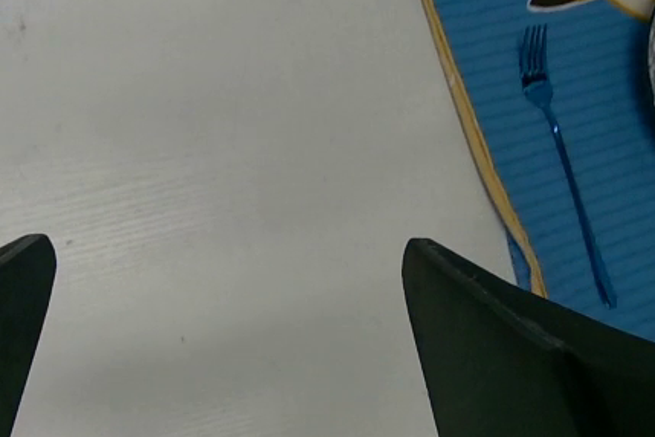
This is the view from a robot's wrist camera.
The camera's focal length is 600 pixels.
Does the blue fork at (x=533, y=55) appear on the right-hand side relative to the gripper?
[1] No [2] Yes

2

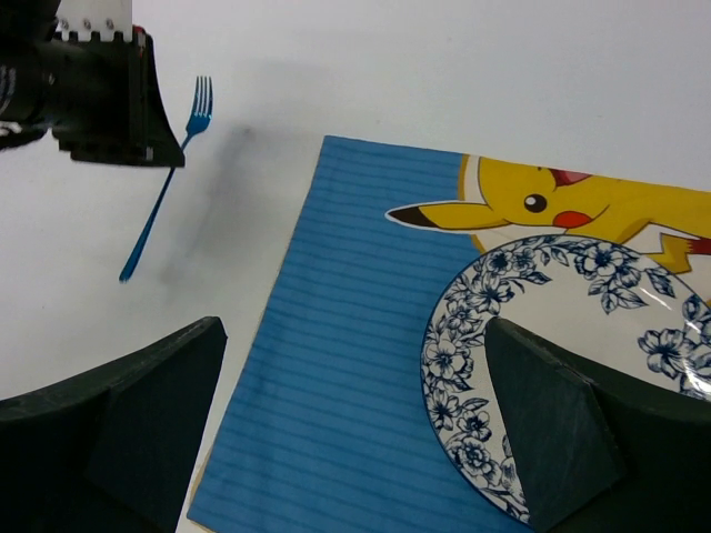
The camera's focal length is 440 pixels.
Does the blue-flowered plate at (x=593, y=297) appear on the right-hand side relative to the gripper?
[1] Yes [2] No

1

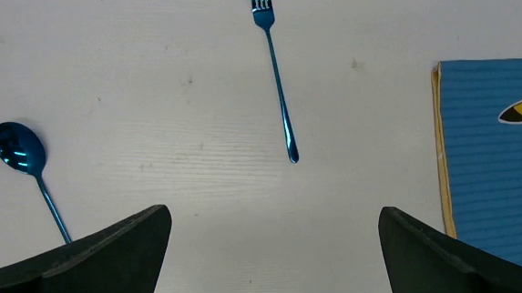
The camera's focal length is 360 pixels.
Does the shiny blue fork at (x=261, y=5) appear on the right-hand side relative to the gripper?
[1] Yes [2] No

2

